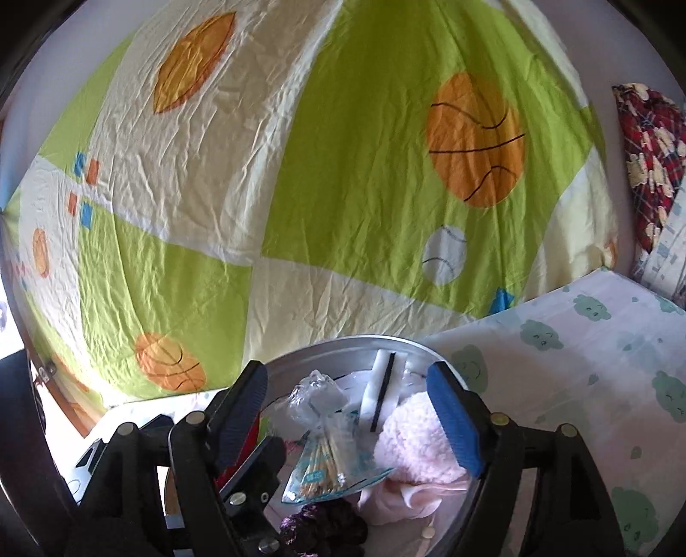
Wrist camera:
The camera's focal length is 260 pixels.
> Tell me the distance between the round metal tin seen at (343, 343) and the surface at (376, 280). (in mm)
about 88 millimetres
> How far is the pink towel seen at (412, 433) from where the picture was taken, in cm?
about 14.8 centimetres
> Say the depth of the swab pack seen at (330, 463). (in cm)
about 14.8 centimetres
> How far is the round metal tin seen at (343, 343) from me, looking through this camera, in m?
about 0.283 metres
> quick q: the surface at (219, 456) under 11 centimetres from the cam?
yes
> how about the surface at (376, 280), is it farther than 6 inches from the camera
yes
